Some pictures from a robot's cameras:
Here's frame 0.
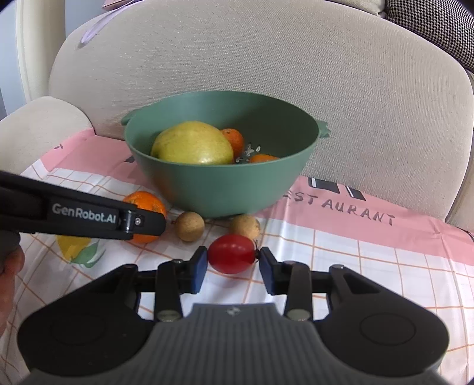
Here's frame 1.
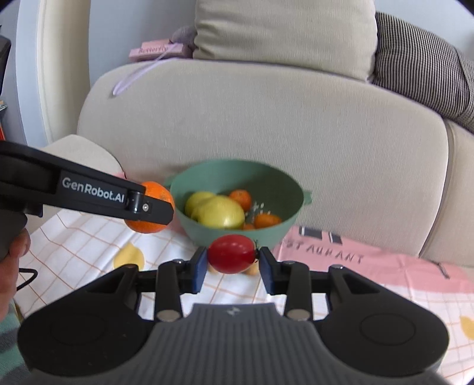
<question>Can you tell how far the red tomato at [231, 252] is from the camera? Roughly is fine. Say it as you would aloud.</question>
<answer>Thirteen centimetres.</answer>
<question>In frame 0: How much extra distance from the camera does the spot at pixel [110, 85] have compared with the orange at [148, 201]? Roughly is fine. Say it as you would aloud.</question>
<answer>Sixteen centimetres.</answer>
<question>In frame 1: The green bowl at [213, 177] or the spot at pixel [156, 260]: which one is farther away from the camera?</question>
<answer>The green bowl at [213, 177].</answer>
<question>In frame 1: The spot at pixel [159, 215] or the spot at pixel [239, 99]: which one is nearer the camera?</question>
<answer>The spot at pixel [159, 215].</answer>
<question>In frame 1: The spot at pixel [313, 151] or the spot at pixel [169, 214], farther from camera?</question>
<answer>The spot at pixel [313, 151].</answer>
